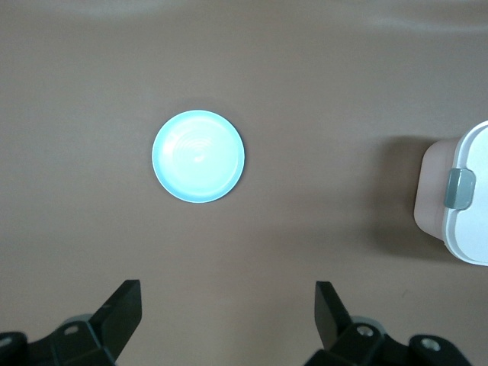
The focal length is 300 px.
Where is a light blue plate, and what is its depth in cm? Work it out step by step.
Location: (197, 148)
Edge pixels: (152, 156), (244, 156)
Apparent size = 244 - 152 = 92 px
True size ≈ 18.5 cm
Distance from the camera = focal length × true size / apparent size = 300 × 18.5 / 92 = 60.3 cm
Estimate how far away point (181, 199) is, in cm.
60.2
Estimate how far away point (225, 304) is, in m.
0.64
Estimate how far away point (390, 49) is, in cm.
59.7
